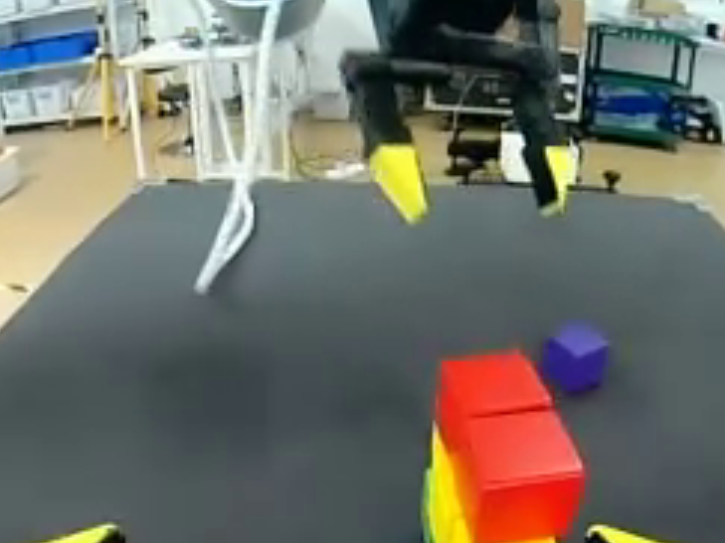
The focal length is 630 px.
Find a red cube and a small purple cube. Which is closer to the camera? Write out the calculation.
Red cube: pixel (520, 469), depth ~ 17.2 cm
Small purple cube: pixel (574, 353), depth ~ 37.7 cm
Comparison: 17.2 < 37.7
Answer: red cube
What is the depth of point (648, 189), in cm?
297.4
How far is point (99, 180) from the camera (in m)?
3.037
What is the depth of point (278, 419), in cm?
36.8
